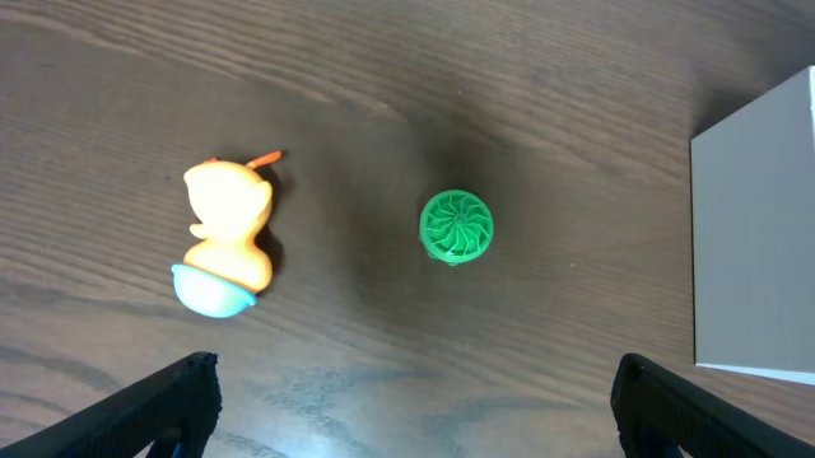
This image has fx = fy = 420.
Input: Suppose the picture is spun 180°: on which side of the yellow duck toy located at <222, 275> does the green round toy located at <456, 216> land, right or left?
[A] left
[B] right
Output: [A] left
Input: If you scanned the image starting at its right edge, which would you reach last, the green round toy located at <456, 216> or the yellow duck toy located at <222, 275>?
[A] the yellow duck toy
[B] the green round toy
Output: [A] the yellow duck toy
